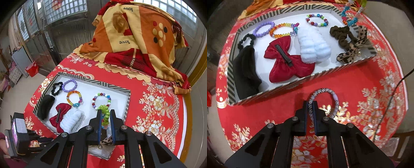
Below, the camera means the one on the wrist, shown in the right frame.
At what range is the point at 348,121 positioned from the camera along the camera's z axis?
13.0 centimetres

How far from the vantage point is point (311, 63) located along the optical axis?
0.13 meters

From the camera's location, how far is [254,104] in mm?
123

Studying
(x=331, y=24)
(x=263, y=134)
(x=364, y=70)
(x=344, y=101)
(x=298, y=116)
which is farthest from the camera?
(x=331, y=24)

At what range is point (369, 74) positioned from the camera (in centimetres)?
15.9

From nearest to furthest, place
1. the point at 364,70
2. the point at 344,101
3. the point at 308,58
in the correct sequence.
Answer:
the point at 308,58, the point at 344,101, the point at 364,70

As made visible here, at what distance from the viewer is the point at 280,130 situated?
0.196ft

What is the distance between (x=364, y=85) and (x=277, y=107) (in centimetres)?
18.6

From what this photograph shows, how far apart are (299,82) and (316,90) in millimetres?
36

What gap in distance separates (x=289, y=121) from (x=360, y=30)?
0.759ft

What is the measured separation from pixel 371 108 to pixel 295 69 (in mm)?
191

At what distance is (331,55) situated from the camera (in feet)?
0.51

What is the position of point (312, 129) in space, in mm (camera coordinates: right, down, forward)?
(5, 79, 123)

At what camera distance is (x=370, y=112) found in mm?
138

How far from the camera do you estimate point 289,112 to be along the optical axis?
12.7cm

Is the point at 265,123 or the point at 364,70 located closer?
the point at 265,123

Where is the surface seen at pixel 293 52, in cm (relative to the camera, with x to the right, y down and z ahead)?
(-3.2, -6.3, 14.8)

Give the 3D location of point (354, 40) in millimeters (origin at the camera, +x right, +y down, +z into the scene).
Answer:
(105, -101, 144)

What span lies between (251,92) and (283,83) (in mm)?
58

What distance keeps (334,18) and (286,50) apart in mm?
209

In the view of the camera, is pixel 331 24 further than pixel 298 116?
Yes

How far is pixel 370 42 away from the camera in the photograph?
0.435 feet

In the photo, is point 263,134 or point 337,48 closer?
point 263,134
